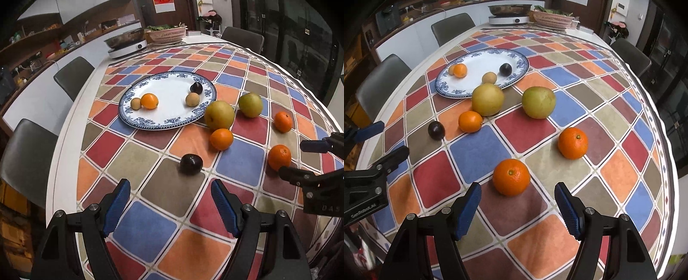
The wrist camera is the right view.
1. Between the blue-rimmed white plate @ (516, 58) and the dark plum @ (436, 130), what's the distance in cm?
The segment joining the blue-rimmed white plate @ (516, 58) and the dark plum @ (436, 130) has a length of 24.5 cm.
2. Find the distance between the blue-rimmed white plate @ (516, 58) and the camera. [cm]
The distance between the camera and the blue-rimmed white plate @ (516, 58) comes out to 26.8 cm.
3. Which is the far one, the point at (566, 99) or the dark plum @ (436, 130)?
Comparing the dark plum @ (436, 130) and the point at (566, 99), the more distant object is the point at (566, 99).
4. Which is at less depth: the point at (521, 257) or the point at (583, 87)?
In this photo, of the point at (521, 257) and the point at (583, 87), the one closer to the camera is the point at (521, 257).
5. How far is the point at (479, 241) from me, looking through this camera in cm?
The estimated depth of the point at (479, 241) from the camera is 12.2 cm.
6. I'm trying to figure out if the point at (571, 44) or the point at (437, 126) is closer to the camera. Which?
Measured from the camera, the closer of the point at (571, 44) and the point at (437, 126) is the point at (437, 126).
